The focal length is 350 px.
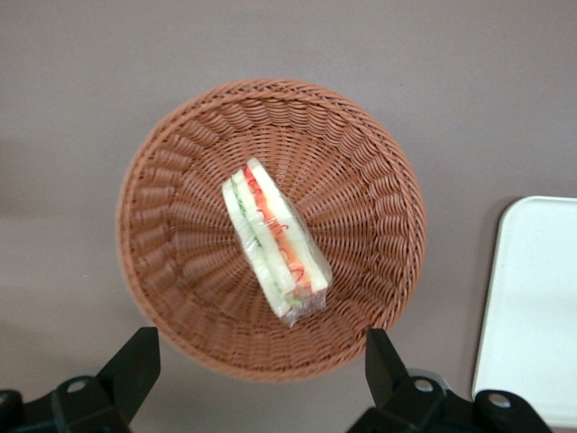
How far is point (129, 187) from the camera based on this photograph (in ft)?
1.065

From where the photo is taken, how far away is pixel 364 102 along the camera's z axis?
0.363 meters

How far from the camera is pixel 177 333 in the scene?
0.351 meters

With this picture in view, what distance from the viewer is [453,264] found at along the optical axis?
1.271ft

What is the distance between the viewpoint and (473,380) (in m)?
0.407

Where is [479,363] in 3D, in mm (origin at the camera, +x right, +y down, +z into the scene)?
(221, 170, 399)

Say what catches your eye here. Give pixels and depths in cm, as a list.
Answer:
- wrapped sandwich (275, 238): 28.7 cm

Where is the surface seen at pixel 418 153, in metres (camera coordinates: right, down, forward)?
(0.137, -0.066, 0.370)

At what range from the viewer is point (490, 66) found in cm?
35.6

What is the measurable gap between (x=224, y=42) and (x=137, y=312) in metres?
0.310

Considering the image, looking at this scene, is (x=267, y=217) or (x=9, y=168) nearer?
(x=267, y=217)

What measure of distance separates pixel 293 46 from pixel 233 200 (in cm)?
16.9

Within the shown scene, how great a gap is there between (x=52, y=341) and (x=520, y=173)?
0.558 metres

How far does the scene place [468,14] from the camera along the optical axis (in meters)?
0.349

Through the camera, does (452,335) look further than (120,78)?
Yes

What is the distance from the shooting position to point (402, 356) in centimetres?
40.5

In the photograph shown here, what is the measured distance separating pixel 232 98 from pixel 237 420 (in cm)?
36.9

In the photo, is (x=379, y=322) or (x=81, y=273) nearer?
(x=379, y=322)
